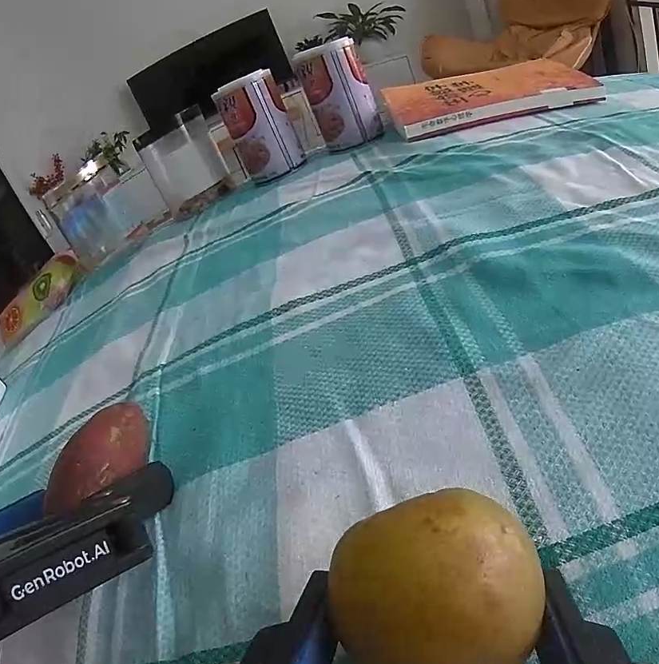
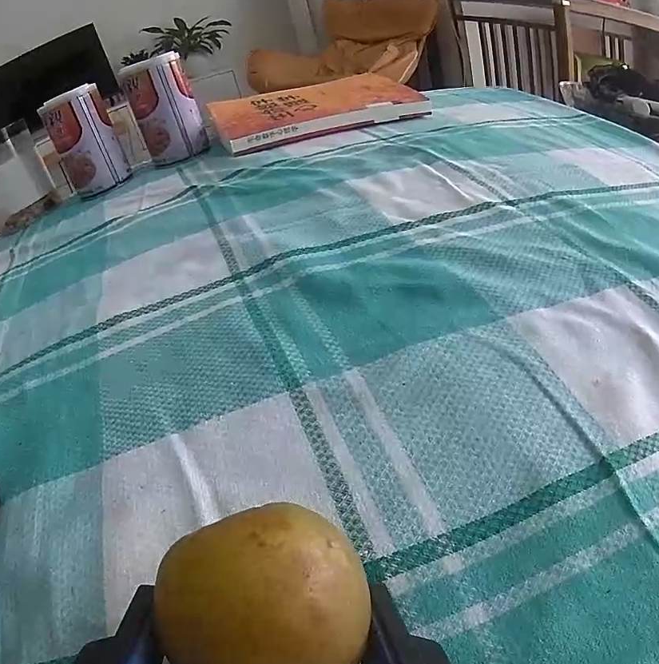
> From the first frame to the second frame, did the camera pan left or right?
right
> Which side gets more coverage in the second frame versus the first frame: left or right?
right
